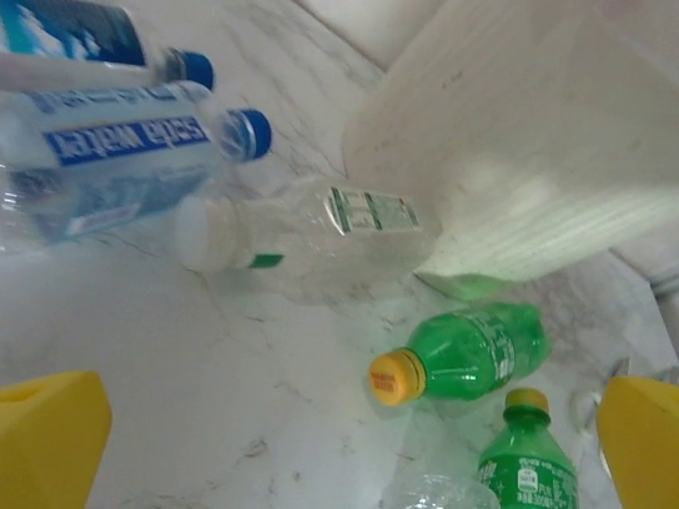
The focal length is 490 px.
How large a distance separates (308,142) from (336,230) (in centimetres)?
14.2

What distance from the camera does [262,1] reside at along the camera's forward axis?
453mm

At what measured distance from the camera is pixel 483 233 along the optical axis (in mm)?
343

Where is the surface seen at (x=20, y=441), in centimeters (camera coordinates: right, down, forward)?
(-4.8, 2.8, 7.4)

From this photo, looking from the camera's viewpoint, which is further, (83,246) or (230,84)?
(230,84)

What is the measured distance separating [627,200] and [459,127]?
0.112 meters

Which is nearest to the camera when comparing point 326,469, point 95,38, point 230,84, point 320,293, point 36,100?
point 36,100

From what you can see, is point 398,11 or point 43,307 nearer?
point 43,307

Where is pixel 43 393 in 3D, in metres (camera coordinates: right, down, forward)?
(-0.050, 0.023, 0.083)

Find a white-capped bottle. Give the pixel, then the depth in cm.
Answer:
(306, 227), 27.4 cm

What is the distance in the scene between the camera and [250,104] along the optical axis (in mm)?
373

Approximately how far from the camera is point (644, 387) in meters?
0.083

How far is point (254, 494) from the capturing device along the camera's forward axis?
0.236 meters

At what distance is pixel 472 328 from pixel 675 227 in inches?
22.73

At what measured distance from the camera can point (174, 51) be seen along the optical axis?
287 mm

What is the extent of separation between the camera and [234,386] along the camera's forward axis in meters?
0.257

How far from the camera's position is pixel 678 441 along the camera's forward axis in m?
0.072

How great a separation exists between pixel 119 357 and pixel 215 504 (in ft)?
0.264

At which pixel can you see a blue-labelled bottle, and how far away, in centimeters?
(100,156), 20.5 centimeters
